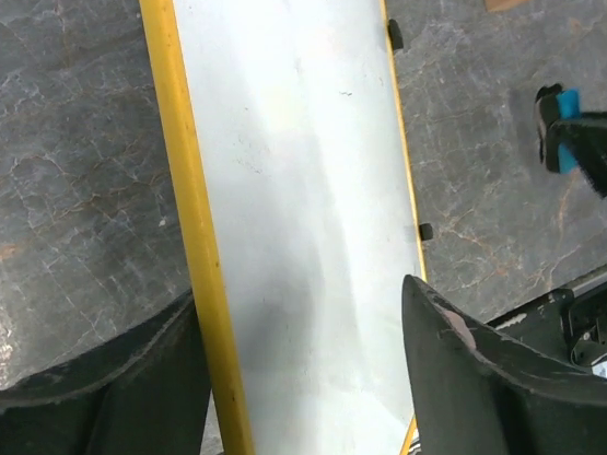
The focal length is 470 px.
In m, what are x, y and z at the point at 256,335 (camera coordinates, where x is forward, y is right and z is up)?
(0.124, -0.012, -0.028)

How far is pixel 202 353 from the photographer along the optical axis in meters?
0.117

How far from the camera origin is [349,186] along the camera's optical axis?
20.9 cm

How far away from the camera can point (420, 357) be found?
0.380 ft

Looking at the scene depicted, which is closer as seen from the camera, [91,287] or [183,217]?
[183,217]

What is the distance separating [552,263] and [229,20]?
0.454 meters

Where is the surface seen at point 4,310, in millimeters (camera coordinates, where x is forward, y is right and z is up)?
(264, -165, -46)

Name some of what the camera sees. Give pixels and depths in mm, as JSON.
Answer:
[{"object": "eraser", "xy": [567, 106], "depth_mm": 396}, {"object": "board", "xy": [282, 128], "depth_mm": 154}]

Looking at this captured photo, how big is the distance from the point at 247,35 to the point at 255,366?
0.310ft

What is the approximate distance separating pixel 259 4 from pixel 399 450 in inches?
8.29

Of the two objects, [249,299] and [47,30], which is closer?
[249,299]

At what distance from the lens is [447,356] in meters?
0.092

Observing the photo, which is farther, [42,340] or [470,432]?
[42,340]

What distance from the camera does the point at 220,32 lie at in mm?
126

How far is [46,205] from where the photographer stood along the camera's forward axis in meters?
0.274

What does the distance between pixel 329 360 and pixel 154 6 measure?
4.85 inches

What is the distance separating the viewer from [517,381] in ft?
0.227

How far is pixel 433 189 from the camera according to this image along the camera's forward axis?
40.6 centimetres
